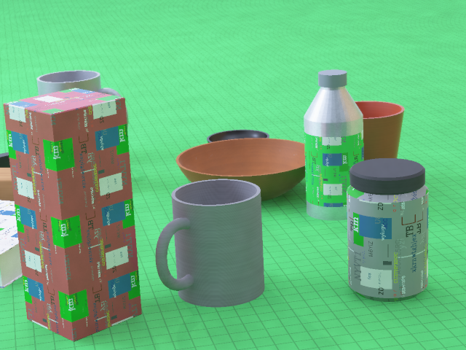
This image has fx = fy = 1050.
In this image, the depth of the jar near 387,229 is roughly 0.873 metres.
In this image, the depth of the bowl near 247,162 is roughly 1.268 metres.
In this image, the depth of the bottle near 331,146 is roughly 1.084 metres.
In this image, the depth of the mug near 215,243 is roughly 0.887 metres.
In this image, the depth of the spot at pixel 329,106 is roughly 1.082 metres.
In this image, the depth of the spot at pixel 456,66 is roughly 1.878 metres.
